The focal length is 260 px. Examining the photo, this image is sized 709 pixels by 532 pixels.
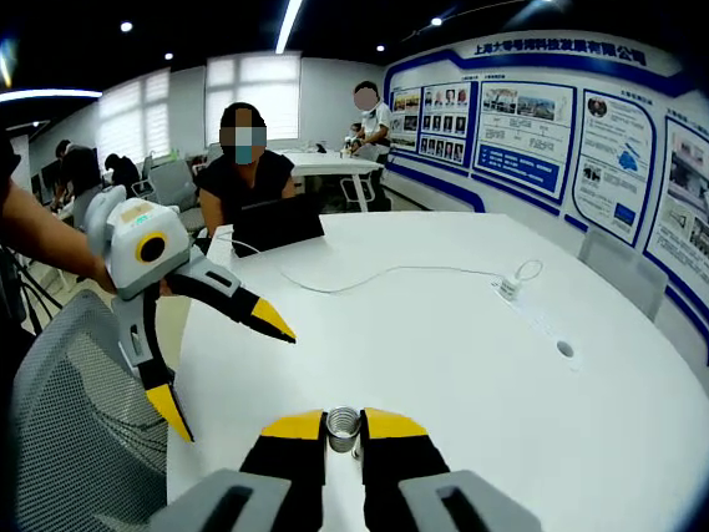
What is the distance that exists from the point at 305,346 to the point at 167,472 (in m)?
0.244

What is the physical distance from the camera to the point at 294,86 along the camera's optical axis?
3.640 meters

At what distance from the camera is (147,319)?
0.162 meters

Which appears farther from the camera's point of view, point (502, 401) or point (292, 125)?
point (292, 125)

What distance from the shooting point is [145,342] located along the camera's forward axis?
14.8cm

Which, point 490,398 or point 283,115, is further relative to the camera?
point 283,115

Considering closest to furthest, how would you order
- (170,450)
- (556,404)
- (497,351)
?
(170,450) → (556,404) → (497,351)

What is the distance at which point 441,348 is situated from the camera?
13.59 inches

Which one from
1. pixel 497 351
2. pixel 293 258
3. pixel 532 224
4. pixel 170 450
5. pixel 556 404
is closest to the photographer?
pixel 170 450

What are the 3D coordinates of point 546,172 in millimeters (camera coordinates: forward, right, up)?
(1721, 1660, 847)

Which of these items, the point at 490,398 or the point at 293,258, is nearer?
the point at 490,398

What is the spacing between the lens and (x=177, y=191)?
2039 mm

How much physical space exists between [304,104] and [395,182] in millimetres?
2122

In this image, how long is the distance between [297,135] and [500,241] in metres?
4.239

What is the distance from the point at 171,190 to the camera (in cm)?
196.4

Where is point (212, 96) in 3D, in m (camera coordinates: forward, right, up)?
(3.220, -2.307, 2.894)

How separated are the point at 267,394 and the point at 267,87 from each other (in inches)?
186.11

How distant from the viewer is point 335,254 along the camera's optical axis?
1.898 ft

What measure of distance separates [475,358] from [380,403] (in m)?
0.159

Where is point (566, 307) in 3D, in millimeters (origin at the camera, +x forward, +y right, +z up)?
(455, 492, -83)

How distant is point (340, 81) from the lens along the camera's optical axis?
150.55 inches

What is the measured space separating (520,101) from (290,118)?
353.6 centimetres

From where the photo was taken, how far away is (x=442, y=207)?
130.09 inches
